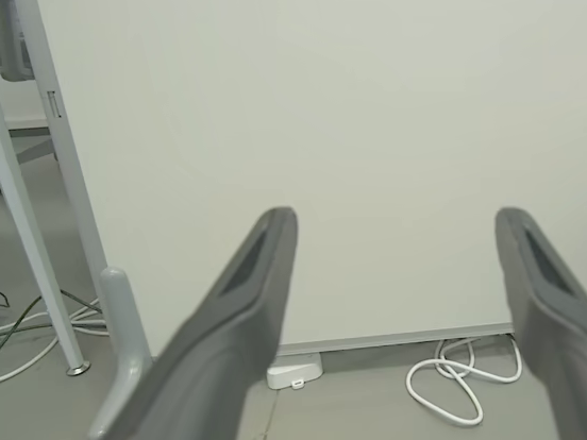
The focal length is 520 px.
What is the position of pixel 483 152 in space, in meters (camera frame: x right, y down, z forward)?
(0.270, -0.096, 0.705)

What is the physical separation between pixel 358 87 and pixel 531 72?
0.237 meters

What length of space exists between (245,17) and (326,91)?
13.9cm

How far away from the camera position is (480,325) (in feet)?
2.709

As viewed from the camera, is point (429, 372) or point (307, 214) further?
point (429, 372)

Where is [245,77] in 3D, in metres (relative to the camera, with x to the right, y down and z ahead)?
(-0.062, -0.191, 0.711)

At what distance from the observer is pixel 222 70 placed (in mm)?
712

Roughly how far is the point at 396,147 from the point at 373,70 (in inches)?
4.41

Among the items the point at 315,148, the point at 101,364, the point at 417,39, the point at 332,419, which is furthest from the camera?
the point at 101,364

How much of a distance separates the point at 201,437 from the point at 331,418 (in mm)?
805

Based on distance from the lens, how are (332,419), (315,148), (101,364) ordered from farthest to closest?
(101,364), (332,419), (315,148)

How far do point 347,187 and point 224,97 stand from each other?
0.682 feet

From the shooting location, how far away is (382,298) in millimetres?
828

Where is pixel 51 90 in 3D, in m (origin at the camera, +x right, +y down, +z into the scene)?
(-0.313, -0.173, 0.756)

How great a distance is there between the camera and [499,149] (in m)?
0.699

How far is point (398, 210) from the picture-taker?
29.96 inches

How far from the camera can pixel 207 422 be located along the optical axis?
0.239ft

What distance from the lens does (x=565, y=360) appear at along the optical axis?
66 mm

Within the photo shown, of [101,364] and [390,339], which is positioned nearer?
[390,339]

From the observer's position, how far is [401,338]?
85.3 cm

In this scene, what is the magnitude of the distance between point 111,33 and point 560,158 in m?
0.635

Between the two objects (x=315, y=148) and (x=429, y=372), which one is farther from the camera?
(x=429, y=372)

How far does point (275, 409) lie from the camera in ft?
2.844
